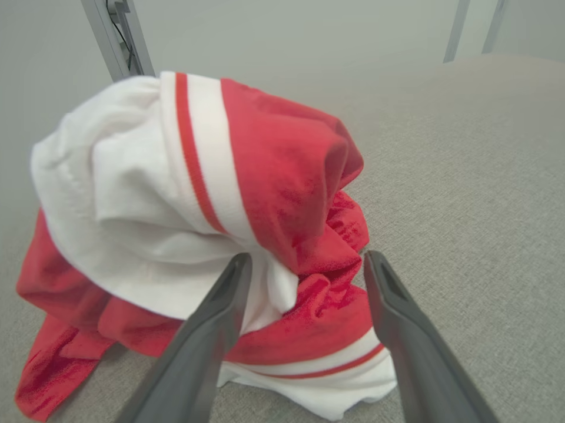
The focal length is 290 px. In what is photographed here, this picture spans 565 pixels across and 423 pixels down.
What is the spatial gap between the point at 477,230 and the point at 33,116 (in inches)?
24.84

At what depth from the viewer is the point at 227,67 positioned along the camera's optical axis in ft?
2.072

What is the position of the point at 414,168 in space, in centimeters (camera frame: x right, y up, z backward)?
(10.8, 3.6, -23.3)

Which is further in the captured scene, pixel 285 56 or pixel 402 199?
pixel 285 56

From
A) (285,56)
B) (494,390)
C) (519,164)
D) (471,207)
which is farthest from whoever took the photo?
(285,56)

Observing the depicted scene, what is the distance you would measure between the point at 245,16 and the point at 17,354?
640 mm

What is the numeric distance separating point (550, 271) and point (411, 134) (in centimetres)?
16.7

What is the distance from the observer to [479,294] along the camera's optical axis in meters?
0.145

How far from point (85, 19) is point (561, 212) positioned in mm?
642

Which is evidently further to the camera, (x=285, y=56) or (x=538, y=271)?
(x=285, y=56)

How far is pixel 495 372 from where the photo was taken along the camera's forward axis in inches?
4.55

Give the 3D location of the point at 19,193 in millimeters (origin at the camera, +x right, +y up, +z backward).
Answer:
(-458, 31, -525)

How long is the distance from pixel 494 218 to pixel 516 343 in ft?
0.293

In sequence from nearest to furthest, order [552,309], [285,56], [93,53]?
[552,309], [93,53], [285,56]

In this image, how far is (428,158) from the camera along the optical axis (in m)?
0.242

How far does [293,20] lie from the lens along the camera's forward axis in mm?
653

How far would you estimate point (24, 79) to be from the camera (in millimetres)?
461

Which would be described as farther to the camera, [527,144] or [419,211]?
[527,144]

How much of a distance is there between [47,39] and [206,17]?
255 millimetres

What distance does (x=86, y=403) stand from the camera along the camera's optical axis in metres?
0.139

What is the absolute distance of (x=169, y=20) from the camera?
21.02 inches

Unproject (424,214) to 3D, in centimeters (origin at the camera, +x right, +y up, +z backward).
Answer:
(9.8, -0.2, -19.2)

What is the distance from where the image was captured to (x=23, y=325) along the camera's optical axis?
0.633 ft
